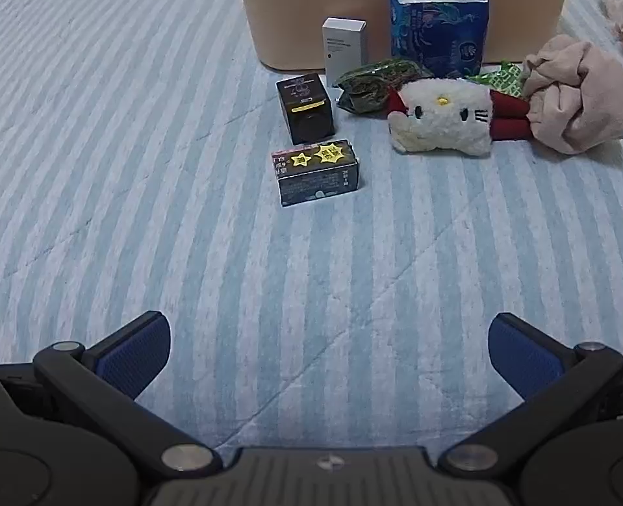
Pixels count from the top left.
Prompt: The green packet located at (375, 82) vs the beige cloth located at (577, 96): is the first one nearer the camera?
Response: No

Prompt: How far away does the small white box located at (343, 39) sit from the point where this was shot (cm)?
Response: 34.2 cm

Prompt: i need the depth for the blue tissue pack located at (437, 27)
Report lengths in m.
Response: 0.310 m

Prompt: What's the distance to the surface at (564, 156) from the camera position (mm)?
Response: 312 mm

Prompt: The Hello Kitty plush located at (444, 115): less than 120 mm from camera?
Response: No

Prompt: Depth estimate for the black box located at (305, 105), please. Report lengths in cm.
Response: 32.4 cm

